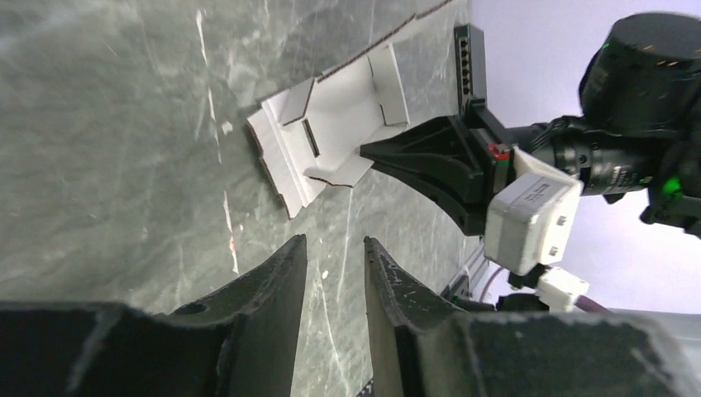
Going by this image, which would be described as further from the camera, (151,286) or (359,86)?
(359,86)

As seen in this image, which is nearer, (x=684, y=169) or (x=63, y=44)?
(x=63, y=44)

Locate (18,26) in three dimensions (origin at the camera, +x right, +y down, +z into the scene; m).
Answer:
(-0.123, -0.065, 0.131)

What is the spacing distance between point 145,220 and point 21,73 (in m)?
0.073

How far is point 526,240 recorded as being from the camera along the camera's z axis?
0.556 ft

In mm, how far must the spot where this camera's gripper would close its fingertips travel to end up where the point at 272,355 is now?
72

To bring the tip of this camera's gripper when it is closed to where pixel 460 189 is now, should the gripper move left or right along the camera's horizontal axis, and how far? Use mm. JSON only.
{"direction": "right", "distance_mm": 80}

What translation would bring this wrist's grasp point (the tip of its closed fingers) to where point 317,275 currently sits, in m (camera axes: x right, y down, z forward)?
(-0.020, 0.042, 0.135)

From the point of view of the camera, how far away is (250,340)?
63mm

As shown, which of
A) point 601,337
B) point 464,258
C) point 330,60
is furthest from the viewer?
point 464,258

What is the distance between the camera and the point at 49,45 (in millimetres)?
139

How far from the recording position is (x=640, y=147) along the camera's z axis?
23.6 cm

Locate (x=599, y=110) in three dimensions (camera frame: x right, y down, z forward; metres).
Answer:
(0.160, -0.058, 0.225)

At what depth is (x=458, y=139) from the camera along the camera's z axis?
26.6cm

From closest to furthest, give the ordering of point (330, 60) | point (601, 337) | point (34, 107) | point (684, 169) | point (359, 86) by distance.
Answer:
point (601, 337), point (34, 107), point (684, 169), point (330, 60), point (359, 86)

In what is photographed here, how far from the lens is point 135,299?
0.552 ft

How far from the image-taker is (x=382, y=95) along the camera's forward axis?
1.120ft

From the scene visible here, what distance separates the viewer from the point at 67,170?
0.473ft

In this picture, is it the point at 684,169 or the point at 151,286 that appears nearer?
the point at 151,286

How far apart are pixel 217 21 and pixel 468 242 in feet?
1.888

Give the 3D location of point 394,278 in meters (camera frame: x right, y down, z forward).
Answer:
(0.012, 0.021, 0.096)

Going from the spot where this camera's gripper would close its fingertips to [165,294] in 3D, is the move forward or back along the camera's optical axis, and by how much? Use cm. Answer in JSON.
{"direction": "forward", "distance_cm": 3.1}

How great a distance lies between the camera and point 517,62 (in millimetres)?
684

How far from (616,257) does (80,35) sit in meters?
0.817

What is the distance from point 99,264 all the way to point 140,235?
2.1cm

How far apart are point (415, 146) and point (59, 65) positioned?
0.225 m

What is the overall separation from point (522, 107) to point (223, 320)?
755 mm
